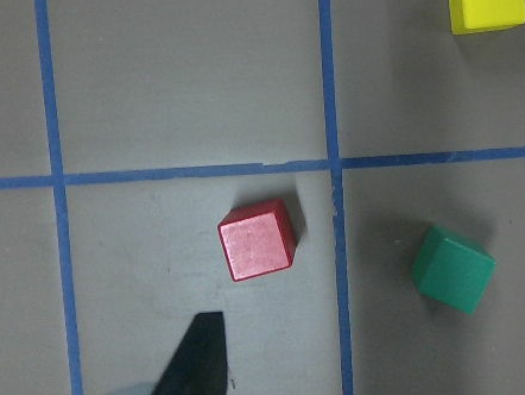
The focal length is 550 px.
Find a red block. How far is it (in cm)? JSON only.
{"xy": [257, 237], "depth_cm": 43.2}
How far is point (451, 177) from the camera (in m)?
0.483
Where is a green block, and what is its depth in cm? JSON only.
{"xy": [453, 270], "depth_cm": 43.8}
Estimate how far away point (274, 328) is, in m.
0.487
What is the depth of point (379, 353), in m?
0.492
